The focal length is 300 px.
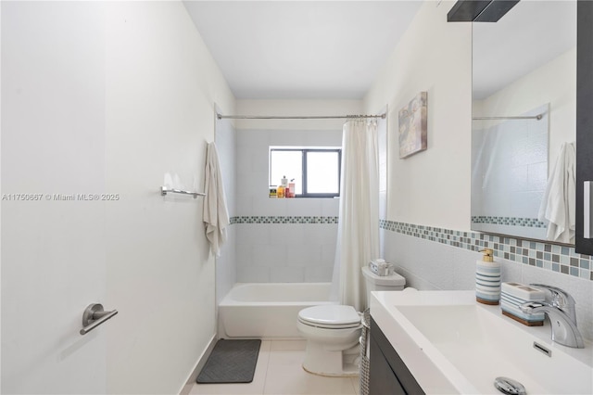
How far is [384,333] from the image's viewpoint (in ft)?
3.55

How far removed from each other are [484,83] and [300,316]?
188cm

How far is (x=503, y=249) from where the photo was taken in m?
1.18

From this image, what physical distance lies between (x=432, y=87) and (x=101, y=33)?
5.31ft

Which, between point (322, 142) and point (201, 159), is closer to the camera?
point (201, 159)

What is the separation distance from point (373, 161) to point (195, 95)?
1.53 metres

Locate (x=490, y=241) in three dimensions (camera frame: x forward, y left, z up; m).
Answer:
(1.25, -0.81, -0.18)

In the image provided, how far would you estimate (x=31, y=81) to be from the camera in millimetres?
674

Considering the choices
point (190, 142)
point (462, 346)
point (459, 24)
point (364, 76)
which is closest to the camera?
point (462, 346)

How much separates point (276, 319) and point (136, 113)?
7.05ft

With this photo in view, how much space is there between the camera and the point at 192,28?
203 centimetres

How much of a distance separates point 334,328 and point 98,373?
154 cm

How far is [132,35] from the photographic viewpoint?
1.29m

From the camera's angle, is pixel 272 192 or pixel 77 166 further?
pixel 272 192

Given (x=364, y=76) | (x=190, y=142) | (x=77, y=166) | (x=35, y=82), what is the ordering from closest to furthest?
(x=35, y=82) → (x=77, y=166) → (x=190, y=142) → (x=364, y=76)

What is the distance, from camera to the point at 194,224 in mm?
2080

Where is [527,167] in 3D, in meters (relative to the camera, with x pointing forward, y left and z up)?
(1.05, -0.81, 0.11)

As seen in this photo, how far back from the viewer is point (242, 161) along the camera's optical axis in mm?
3475

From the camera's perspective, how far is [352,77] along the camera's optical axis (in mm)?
2895

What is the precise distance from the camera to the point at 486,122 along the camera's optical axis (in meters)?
1.27

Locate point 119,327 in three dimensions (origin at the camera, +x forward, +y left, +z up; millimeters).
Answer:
(1194, 705, -517)

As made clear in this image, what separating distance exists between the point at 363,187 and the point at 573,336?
1875 mm
